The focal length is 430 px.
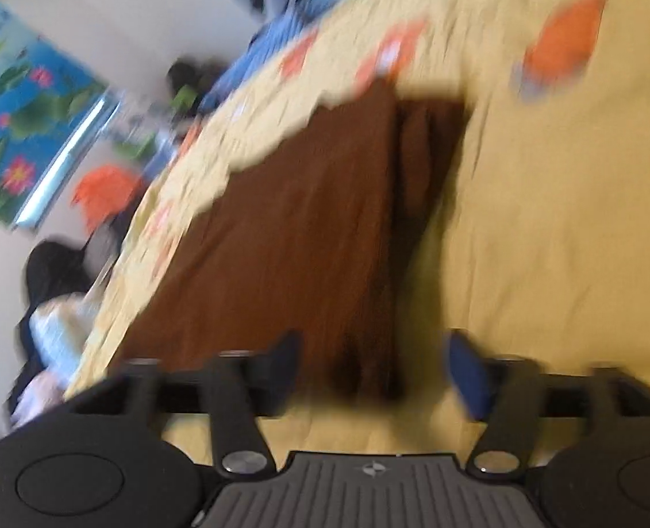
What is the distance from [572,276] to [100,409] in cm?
14.6

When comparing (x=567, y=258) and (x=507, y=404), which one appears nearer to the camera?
(x=507, y=404)

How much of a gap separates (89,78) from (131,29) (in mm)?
552

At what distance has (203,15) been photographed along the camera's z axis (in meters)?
2.482

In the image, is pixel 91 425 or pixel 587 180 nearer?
pixel 91 425

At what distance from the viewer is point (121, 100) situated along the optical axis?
2.492 metres

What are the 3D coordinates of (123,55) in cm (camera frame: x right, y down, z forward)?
(-152.9, -148.4, 262.1)

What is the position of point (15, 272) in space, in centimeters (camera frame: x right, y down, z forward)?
(-173.5, 7.4, 192.7)

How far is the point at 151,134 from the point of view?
2.442 metres

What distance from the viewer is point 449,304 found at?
0.172 metres

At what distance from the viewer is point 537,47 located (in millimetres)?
198

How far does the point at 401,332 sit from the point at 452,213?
6.2cm

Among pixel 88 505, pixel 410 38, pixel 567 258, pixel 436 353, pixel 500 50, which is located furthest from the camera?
pixel 410 38

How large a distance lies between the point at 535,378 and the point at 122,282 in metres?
0.812

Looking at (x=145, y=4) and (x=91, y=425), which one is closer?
(x=91, y=425)

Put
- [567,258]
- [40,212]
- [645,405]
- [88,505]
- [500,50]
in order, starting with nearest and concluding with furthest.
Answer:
[88,505] → [645,405] → [567,258] → [500,50] → [40,212]

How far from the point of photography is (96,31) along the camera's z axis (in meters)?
2.475

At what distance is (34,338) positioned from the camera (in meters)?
1.062

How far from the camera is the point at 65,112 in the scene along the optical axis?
2272mm

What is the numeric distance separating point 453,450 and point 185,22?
3154mm

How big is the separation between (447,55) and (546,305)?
214mm

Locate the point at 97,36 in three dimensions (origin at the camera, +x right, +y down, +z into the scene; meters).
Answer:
(-1.721, -1.608, 2.486)

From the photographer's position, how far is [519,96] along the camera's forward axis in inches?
7.64
